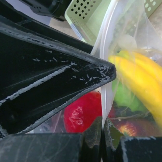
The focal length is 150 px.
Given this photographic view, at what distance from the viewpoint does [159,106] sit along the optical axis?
16.9 centimetres

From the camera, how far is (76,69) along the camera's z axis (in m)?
0.10

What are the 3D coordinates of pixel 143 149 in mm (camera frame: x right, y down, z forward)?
(14, 15, 30)

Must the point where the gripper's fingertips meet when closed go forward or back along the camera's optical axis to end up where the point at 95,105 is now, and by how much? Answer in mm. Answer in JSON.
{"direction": "forward", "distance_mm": 52}

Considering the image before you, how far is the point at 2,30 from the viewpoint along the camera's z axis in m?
0.07

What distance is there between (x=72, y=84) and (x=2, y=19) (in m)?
0.05

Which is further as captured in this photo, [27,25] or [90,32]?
[90,32]

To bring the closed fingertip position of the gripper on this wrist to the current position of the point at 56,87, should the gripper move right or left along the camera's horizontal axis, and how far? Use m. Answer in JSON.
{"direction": "left", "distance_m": 0.037}

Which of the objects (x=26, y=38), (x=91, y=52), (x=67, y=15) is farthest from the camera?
(x=67, y=15)

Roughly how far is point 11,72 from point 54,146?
0.224 feet

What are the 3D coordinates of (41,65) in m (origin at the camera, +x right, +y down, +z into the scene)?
(-0.023, -0.009, 0.092)

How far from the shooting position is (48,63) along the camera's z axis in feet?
0.30

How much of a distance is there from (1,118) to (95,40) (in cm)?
38.1

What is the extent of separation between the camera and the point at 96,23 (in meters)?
0.47

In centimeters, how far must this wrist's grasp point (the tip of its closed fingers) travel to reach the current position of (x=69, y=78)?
6.7

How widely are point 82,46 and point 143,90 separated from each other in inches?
3.67

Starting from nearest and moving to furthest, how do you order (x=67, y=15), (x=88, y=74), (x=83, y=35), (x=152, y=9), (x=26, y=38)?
1. (x=26, y=38)
2. (x=88, y=74)
3. (x=152, y=9)
4. (x=83, y=35)
5. (x=67, y=15)

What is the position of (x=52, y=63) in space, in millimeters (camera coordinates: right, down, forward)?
(-17, -10, 92)

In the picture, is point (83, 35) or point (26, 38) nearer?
point (26, 38)

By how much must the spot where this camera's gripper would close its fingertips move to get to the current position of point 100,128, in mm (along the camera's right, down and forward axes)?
(-8, -5, -43)

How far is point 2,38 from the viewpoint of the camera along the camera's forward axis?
8.1cm

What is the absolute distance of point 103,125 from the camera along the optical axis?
110 mm

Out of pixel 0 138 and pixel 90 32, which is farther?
pixel 90 32

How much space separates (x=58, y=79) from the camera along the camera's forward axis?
9.7 cm

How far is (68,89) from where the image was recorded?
10.3 cm

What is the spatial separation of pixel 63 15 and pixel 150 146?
522mm
